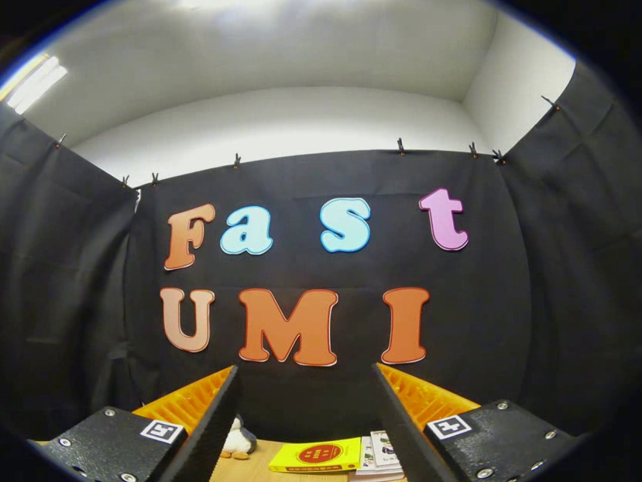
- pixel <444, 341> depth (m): 0.715
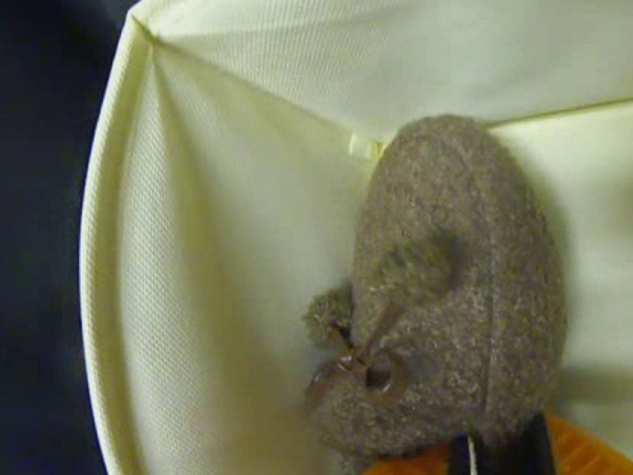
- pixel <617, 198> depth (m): 0.169
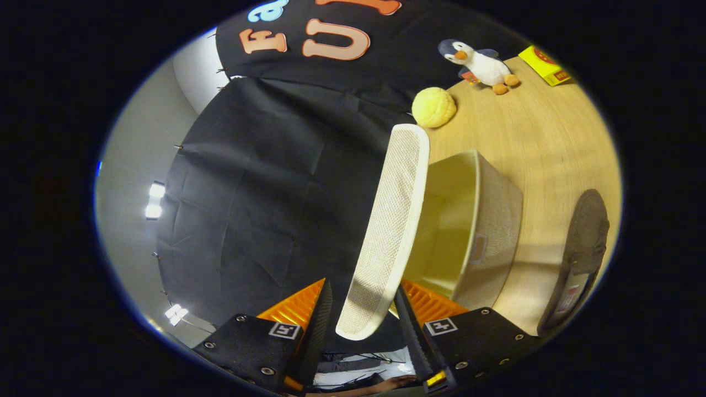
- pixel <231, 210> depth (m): 0.749
